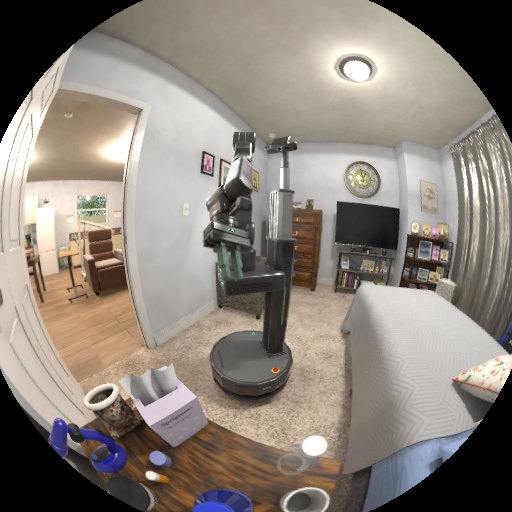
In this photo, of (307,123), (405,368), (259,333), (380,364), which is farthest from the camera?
(307,123)

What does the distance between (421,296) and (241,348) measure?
1497 mm

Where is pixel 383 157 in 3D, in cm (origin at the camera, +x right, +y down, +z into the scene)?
(233.9, -180.7, 208.7)

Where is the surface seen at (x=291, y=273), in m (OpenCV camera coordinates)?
(0.187, 0.092, 0.870)

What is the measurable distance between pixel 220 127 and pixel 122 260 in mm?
2714

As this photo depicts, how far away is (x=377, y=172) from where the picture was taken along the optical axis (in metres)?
2.179

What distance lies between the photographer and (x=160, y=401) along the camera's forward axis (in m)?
0.181

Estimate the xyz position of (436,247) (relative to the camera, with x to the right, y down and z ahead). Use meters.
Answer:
(2.735, -0.129, 1.491)

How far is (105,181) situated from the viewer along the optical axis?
3.724 meters

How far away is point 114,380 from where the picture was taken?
2.245 ft

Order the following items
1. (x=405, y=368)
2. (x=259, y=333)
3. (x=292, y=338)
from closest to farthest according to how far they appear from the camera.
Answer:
(x=405, y=368) → (x=259, y=333) → (x=292, y=338)

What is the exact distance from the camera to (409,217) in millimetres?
1827

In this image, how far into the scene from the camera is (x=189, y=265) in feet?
5.195

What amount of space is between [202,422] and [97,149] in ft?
13.973

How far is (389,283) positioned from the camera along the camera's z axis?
243.9 cm

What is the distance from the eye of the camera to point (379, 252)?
8.090 feet

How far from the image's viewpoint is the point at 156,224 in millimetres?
1180

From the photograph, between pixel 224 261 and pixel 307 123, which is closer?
pixel 224 261

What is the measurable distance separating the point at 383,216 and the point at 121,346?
3.764 m

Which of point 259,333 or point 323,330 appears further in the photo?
point 323,330

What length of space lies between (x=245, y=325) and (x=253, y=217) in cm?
174.9

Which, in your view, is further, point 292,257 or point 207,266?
point 207,266

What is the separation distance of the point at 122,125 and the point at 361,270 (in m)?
4.554
